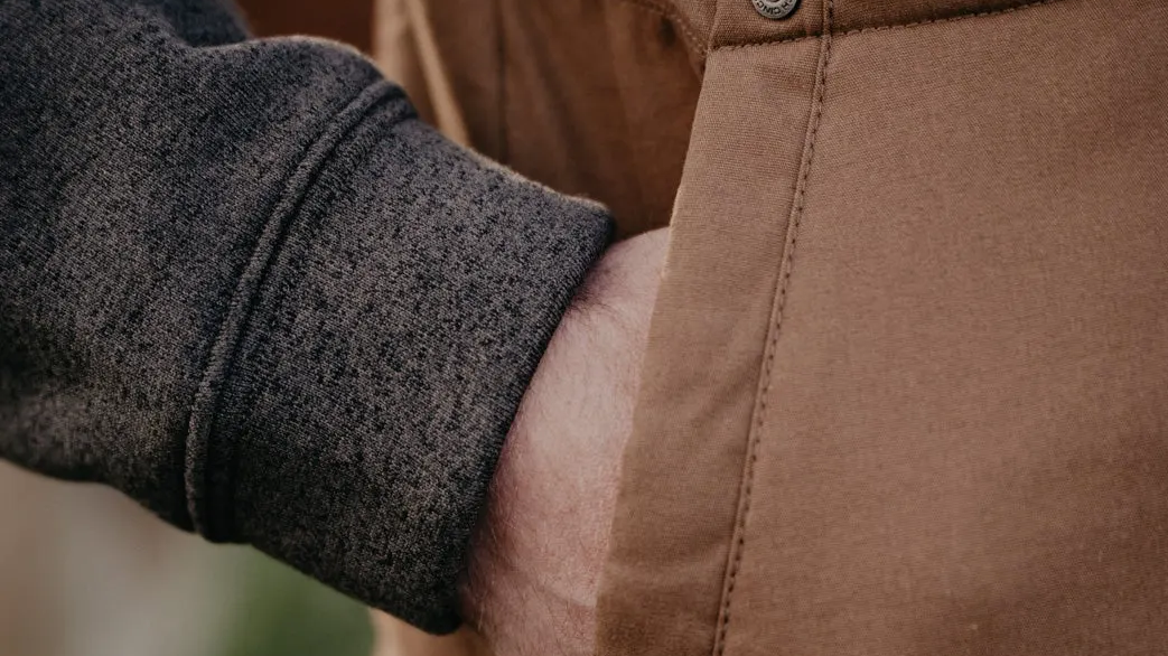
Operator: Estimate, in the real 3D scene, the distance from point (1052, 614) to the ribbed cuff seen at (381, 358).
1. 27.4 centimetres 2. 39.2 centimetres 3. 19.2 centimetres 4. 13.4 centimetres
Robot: 4.
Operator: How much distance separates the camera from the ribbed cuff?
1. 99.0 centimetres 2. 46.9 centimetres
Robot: 2.
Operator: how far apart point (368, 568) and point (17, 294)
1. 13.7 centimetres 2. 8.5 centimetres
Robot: 2.
